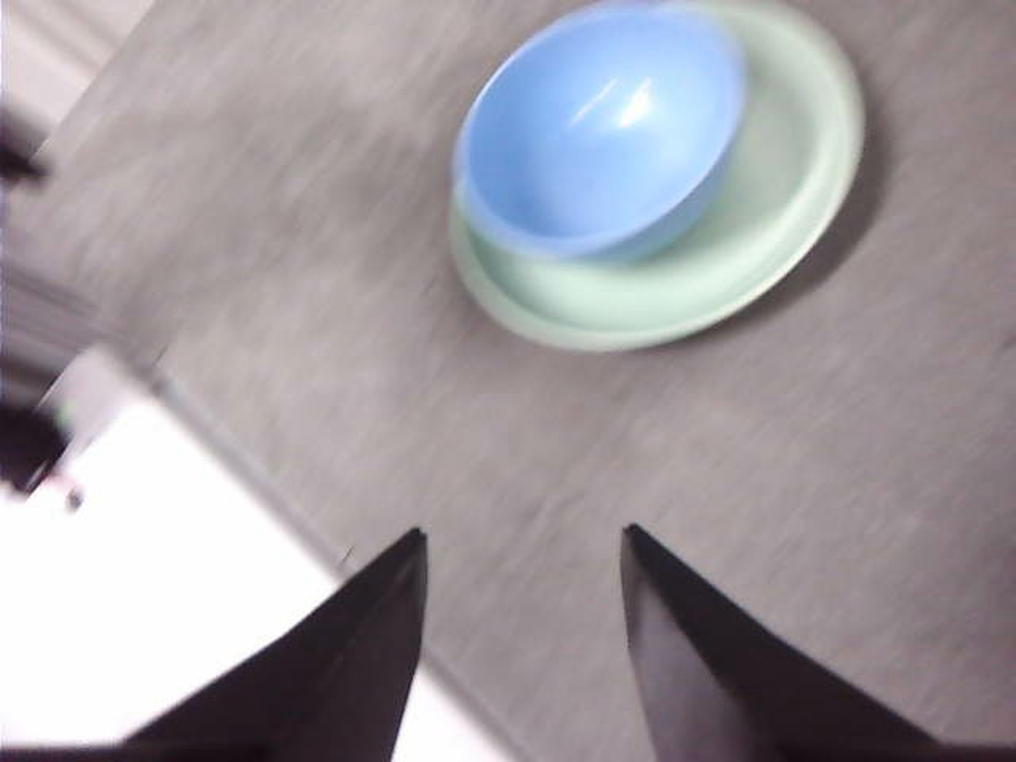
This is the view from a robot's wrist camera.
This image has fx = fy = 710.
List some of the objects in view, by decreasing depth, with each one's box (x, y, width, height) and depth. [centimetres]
blue bowl: [454, 3, 291, 257]; 39.0 cm
light green plate: [451, 0, 413, 351]; 33.9 cm

